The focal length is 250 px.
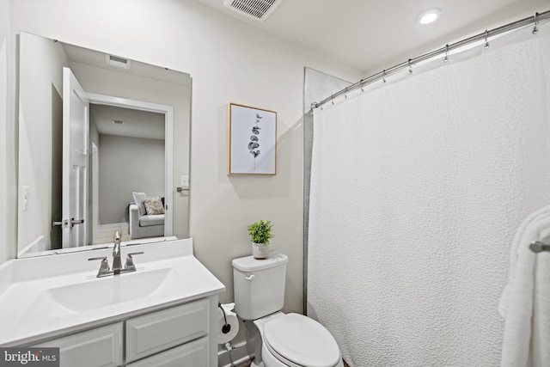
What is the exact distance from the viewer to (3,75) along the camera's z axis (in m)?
1.04

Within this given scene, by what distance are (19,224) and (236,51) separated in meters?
1.53

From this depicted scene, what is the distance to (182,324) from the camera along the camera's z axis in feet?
3.29

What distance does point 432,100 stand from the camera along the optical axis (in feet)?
3.97

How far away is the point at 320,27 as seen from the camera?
1.81 metres

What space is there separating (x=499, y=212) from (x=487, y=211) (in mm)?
39

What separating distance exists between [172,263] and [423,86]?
1.63 meters

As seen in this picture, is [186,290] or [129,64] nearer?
[186,290]

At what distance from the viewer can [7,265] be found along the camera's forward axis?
1050 millimetres

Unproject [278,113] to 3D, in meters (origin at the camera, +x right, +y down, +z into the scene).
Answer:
(0.03, -0.54, 1.92)

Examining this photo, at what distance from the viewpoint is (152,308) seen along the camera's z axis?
0.93 metres

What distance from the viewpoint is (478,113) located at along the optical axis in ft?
3.43

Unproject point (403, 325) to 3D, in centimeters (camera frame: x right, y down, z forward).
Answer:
(69, 76, 133)

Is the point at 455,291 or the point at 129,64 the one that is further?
the point at 129,64

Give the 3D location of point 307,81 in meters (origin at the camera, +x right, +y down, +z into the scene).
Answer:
(0.27, -0.84, 2.05)

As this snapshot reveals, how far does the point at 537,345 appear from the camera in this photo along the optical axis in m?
0.78

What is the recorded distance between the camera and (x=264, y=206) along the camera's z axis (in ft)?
6.14

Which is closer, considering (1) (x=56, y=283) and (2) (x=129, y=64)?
(1) (x=56, y=283)

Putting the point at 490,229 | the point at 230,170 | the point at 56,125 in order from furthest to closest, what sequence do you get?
the point at 230,170 → the point at 56,125 → the point at 490,229

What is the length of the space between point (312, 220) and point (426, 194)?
901 mm

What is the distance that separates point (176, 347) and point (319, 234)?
1199mm

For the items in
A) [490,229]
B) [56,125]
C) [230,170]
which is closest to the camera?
[490,229]

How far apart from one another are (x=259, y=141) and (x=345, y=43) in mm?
1105
